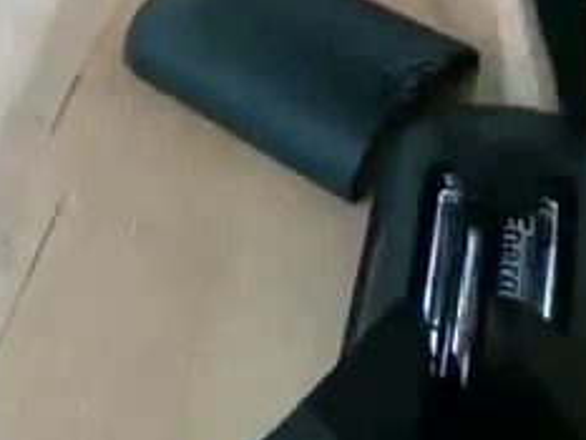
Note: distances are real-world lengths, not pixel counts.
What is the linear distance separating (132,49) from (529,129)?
74 mm

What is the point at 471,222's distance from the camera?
0.105 metres

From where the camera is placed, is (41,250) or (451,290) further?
(41,250)

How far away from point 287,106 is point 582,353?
6.6 centimetres

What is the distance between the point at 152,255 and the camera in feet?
0.429

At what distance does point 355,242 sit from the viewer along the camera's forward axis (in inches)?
4.95

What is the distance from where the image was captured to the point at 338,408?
2.94 inches

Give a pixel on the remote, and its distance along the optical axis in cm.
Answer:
[391, 237], 10.8 cm

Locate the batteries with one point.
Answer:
(509, 257)

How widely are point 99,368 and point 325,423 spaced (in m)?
0.058

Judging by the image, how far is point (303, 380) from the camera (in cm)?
11.5

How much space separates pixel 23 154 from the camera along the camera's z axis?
146 mm

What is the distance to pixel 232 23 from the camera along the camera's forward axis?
14.1cm

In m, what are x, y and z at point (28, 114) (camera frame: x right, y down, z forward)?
(-0.046, -0.019, 0.151)

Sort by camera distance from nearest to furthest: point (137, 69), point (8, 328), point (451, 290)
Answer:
point (451, 290)
point (8, 328)
point (137, 69)

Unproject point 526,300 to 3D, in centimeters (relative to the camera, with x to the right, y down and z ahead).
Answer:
(2.9, 1.0, 9.9)

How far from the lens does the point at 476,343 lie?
99 millimetres

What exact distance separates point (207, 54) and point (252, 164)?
2.1 cm

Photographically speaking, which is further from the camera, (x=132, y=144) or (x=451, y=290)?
(x=132, y=144)
